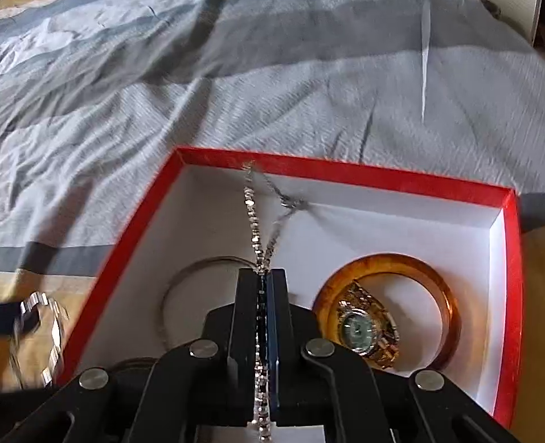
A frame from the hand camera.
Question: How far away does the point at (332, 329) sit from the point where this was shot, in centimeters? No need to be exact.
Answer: 16cm.

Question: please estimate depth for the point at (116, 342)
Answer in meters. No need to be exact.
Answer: 0.18m.

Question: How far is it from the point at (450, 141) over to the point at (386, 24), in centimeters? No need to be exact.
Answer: 20cm.

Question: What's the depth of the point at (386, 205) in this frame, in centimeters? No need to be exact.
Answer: 20cm.

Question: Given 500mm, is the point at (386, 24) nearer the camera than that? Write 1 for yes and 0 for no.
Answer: 1

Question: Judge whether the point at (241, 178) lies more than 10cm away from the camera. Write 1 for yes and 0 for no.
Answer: 1

